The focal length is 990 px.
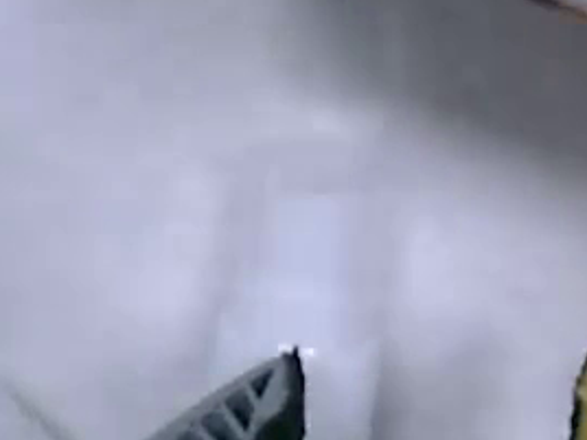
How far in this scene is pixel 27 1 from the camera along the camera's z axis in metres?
0.153

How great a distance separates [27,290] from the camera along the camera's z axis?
6.74 inches

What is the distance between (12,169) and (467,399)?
8.3 centimetres

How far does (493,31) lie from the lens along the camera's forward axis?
0.141 meters

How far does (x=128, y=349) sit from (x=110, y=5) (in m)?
0.057

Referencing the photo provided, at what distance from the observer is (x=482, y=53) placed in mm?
143

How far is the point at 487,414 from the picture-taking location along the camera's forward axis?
163 millimetres

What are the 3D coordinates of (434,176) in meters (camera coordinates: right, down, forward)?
(0.022, -0.007, 0.149)

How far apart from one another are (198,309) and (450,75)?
0.057 meters

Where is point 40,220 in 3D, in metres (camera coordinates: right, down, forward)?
(-0.041, 0.000, 0.166)

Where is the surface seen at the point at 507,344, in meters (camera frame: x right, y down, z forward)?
(0.034, 0.020, 0.157)

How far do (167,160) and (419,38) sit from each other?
0.044 meters

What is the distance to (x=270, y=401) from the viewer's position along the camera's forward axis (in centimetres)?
12.2

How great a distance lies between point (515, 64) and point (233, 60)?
0.042m

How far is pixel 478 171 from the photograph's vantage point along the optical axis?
14.8cm

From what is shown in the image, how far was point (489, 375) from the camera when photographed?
16.0cm

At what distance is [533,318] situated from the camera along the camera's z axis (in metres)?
0.155
